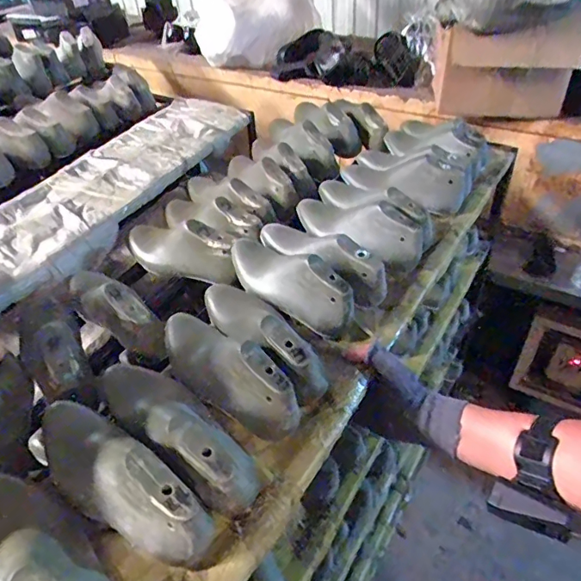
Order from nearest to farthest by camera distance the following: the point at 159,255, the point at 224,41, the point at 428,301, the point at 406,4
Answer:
the point at 159,255, the point at 428,301, the point at 224,41, the point at 406,4

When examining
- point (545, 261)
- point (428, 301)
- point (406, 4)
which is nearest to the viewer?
point (428, 301)

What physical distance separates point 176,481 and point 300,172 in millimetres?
680

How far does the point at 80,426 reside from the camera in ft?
1.720

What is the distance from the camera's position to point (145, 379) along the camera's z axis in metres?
0.567

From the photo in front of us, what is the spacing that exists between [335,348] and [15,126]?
3.071 ft

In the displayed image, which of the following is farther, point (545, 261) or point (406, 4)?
point (406, 4)

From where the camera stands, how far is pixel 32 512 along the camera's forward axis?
45.8 centimetres

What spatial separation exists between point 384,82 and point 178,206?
3.107 feet

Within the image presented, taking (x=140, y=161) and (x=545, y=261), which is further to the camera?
(x=545, y=261)

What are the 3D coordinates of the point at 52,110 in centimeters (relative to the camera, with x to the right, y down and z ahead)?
(-56.0, -42.4, 113.7)

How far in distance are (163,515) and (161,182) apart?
0.723 meters

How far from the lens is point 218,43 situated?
1.558 m

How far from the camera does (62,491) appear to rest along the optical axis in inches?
18.66

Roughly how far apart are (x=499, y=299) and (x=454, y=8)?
696mm

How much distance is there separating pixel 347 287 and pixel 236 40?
3.910 ft

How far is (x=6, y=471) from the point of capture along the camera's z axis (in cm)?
49.5

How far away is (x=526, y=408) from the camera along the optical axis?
1479 mm

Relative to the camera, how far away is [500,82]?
41.51 inches

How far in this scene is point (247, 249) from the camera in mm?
715

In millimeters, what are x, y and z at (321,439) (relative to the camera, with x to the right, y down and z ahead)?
(32, 156, 509)

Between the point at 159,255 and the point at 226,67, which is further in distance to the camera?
the point at 226,67

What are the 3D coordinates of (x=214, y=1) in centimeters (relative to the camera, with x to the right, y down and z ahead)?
(-23.8, -91.0, 151.1)
